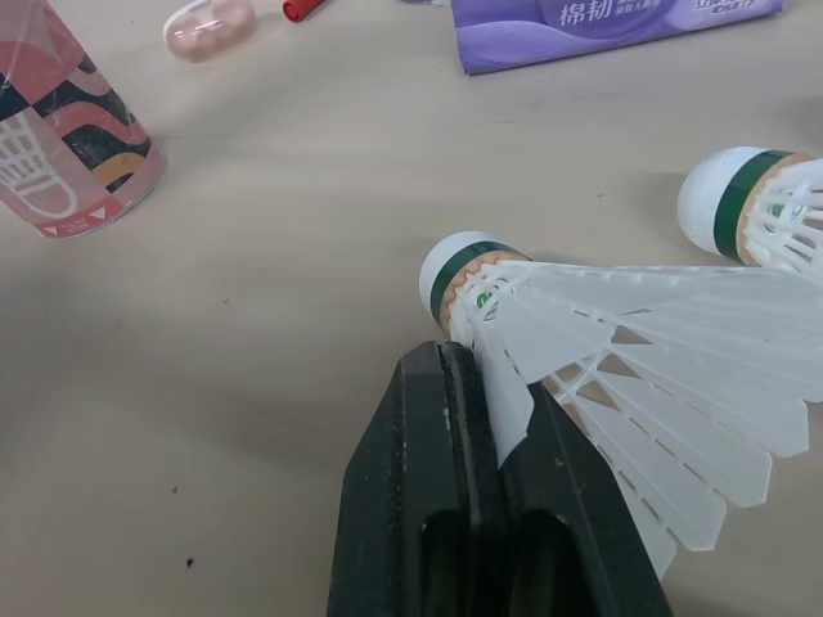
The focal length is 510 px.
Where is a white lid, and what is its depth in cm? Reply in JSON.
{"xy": [704, 187], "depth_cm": 12.5}
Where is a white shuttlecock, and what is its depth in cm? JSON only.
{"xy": [687, 369], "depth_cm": 9.9}
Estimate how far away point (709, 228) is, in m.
0.125
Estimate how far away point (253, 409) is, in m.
0.132
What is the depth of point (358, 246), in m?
0.165
